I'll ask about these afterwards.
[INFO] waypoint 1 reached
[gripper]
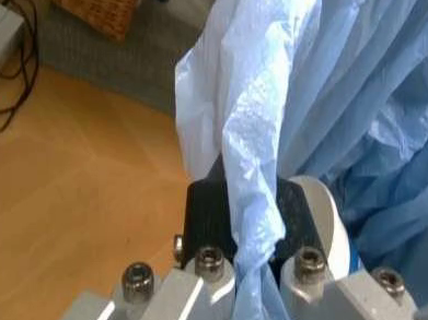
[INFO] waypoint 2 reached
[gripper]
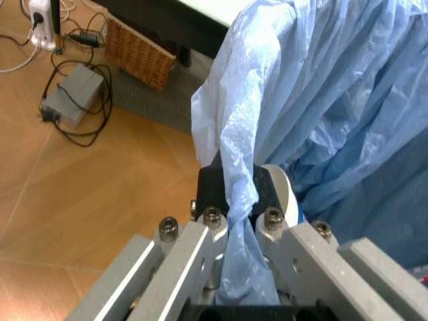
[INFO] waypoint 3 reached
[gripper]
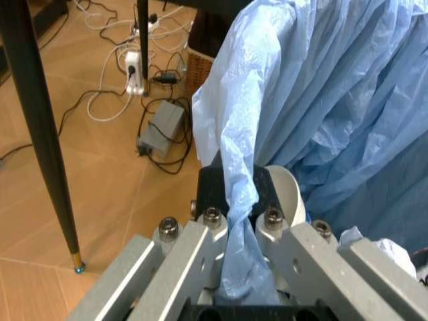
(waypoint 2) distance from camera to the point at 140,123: 1.074 metres
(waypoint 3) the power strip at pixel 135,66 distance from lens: 1.120 metres
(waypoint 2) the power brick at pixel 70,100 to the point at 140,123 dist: 0.301 metres
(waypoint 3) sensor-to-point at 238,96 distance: 0.096 metres
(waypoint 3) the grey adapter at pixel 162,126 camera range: 1.054 metres
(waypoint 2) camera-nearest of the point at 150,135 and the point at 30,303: the point at 30,303
